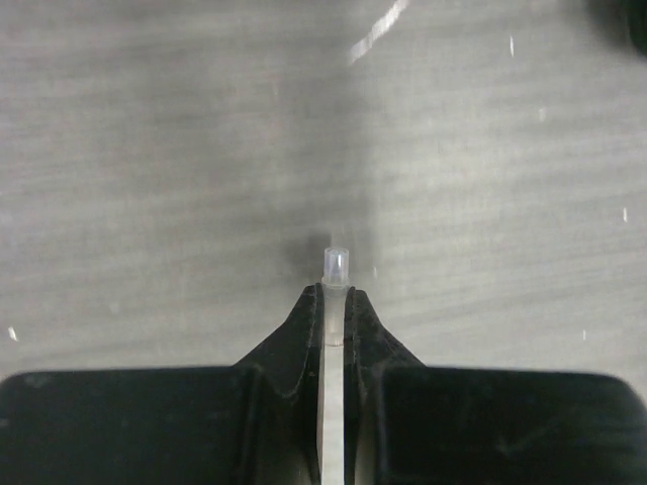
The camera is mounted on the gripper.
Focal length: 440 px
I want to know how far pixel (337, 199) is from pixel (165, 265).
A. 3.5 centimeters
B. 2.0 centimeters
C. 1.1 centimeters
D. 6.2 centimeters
D
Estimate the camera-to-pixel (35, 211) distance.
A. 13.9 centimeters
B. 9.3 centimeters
A
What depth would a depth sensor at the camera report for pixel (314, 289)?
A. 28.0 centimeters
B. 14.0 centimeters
B
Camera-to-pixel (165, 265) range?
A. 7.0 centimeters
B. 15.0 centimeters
B
